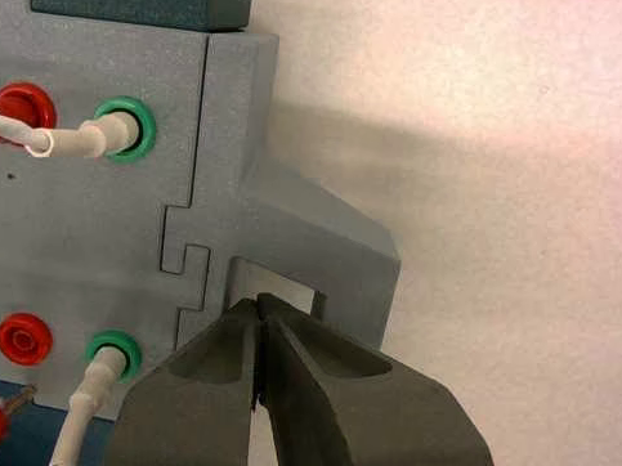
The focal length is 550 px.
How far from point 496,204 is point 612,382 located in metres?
0.089

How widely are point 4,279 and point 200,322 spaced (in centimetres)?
4.9

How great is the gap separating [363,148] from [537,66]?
62 millimetres

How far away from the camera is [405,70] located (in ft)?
0.631

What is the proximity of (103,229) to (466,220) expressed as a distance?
0.140 meters

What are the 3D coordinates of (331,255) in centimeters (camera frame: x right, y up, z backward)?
(0.4, -0.5, -12.2)

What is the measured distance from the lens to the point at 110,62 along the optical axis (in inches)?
4.11

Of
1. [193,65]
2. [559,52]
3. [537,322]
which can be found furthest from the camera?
[537,322]

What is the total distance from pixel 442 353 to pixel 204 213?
14.7 centimetres

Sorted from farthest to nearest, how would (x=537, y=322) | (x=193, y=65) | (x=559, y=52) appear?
(x=537, y=322)
(x=559, y=52)
(x=193, y=65)

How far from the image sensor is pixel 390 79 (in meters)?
0.193

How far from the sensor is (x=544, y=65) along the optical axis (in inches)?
7.58

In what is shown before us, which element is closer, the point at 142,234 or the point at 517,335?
the point at 142,234

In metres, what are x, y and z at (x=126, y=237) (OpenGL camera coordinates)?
(-0.042, -0.001, -0.119)

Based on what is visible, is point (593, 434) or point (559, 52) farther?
point (593, 434)

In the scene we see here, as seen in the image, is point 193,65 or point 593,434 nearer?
point 193,65

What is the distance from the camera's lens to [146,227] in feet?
0.387

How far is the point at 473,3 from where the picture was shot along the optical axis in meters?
0.184

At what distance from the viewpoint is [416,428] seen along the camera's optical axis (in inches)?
3.05

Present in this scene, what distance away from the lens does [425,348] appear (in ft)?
0.761

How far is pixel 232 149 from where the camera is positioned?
11.2cm

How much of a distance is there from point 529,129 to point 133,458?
6.94 inches

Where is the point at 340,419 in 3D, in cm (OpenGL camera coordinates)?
(0.4, -2.6, -7.8)
